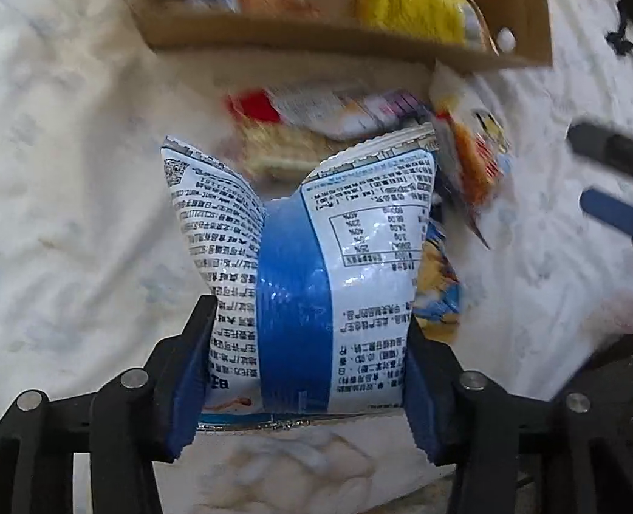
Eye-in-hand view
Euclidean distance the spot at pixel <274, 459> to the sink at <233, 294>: not in view
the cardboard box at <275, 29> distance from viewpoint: 17.5 cm
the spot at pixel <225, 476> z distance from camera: 18.2 cm
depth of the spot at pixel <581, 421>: 5.9 cm
